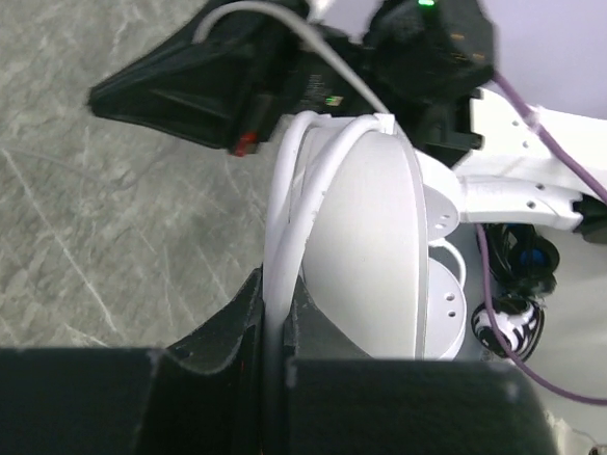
Question: From pixel (128, 335), how far is pixel (479, 184) in centimeters? Round it. Number only.
Answer: 42

Question: please estimate depth for pixel (479, 184)
Report lengths in centimeters. Round it. Number only.
Answer: 45

Question: Distance of pixel (185, 226) from the lens in centimeters? Round it. Number only.
Answer: 49

Question: Depth estimate for pixel (90, 52), please. Report lengths in centimeters. Round it. Number only.
Answer: 46

